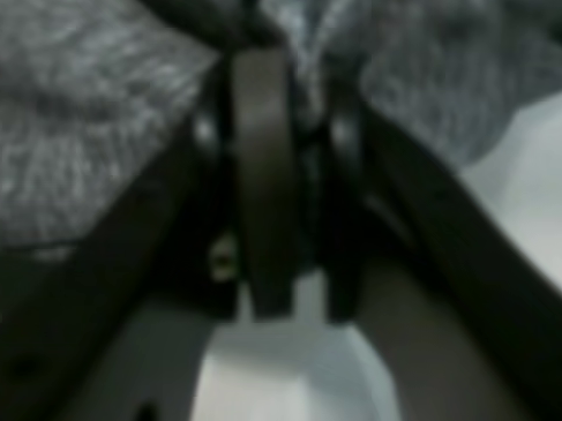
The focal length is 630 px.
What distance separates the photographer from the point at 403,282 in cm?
8.0

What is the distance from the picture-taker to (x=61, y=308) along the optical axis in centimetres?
6.6

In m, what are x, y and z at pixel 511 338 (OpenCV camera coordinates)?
(0.022, 0.012, 0.060)

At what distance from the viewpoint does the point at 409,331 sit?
81 millimetres

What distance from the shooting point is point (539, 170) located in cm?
16.6

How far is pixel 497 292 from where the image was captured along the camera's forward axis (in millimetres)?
66

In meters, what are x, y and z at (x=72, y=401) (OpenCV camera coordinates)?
(-0.018, 0.016, 0.056)

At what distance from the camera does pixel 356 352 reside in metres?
0.168

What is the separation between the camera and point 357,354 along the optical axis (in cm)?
16.8

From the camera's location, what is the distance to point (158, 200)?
0.083m

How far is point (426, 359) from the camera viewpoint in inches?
3.02
